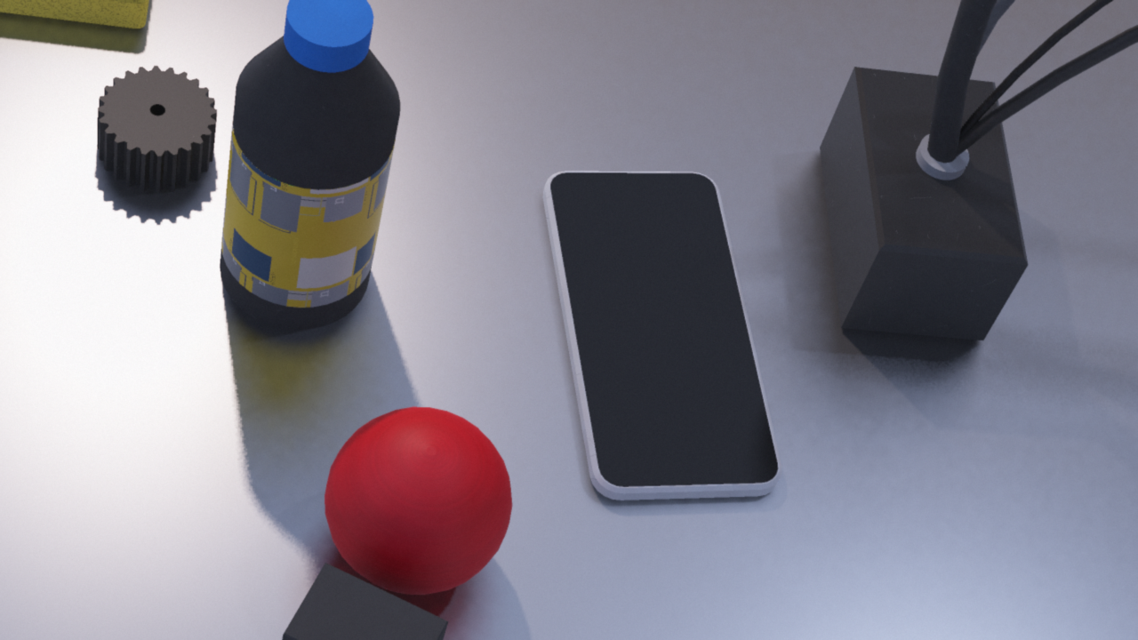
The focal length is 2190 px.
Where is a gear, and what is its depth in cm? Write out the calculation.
Location: (156, 129)
Opposite edges: (96, 125), (215, 133)
Span in the image = √((215 − 96)² + (133 − 125)²) = 119 px
Real span ≈ 4.7 cm
Distance = focal length × real span ÷ span in the image = 2190 × 4.7 ÷ 119 = 86.5 cm
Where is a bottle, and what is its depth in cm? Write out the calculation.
Location: (308, 168)
Opposite edges: (229, 155), (390, 170)
Span in the image = √((390 − 229)² + (170 − 155)²) = 162 px
Real span ≈ 5.8 cm
Distance = focal length × real span ÷ span in the image = 2190 × 5.8 ÷ 162 = 78.4 cm
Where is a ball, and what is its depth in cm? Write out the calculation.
Location: (418, 500)
Opposite edges: (352, 435), (484, 567)
Span in the image = √((484 − 352)² + (567 − 435)²) = 187 px
Real span ≈ 6.5 cm
Distance = focal length × real span ÷ span in the image = 2190 × 6.5 ÷ 187 = 76.1 cm
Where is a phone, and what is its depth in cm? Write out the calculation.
Location: (659, 337)
Opposite edges: (569, 349), (748, 318)
Span in the image = √((748 − 569)² + (349 − 318)²) = 182 px
Real span ≈ 7.7 cm
Distance = focal length × real span ÷ span in the image = 2190 × 7.7 ÷ 182 = 92.7 cm
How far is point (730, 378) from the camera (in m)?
0.867
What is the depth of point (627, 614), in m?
0.806
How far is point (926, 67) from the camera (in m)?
1.000
